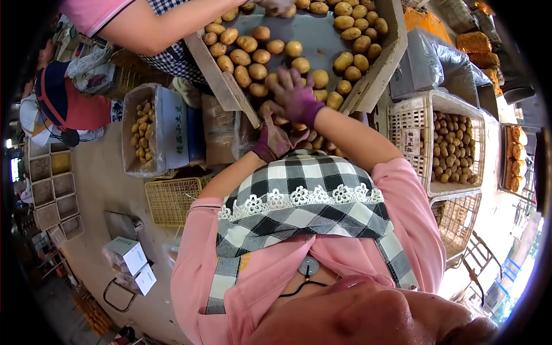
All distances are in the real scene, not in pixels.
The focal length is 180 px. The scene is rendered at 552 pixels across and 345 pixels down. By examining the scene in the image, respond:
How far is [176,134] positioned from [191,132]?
0.15 m

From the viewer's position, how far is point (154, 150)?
0.62 meters

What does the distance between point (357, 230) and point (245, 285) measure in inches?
5.17

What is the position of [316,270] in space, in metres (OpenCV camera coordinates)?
(0.041, 0.102, 0.162)

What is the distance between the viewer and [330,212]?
7.63 inches

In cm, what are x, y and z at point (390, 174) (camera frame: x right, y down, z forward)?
(18.8, 0.2, 25.1)

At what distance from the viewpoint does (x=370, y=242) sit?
6.63 inches

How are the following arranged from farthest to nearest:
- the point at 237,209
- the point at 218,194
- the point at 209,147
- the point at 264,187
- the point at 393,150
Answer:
the point at 209,147 > the point at 218,194 > the point at 393,150 > the point at 264,187 > the point at 237,209

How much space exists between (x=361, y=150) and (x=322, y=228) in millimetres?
190

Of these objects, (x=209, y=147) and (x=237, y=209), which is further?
(x=209, y=147)

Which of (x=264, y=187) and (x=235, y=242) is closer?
(x=235, y=242)

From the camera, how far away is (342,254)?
159mm

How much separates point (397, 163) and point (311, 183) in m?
0.17

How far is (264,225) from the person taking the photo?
196 millimetres

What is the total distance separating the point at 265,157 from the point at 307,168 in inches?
6.52

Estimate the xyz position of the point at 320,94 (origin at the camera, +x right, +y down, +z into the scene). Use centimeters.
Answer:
(11.6, -20.9, 43.5)

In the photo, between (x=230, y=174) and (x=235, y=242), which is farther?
(x=230, y=174)

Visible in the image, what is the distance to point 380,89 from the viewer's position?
1.136 ft

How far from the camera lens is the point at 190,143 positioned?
2.994 ft

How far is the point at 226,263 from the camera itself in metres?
0.17

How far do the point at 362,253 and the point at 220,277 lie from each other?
0.15m

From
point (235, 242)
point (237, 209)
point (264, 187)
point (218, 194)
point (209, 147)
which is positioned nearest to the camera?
point (235, 242)

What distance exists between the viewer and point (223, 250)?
0.19m
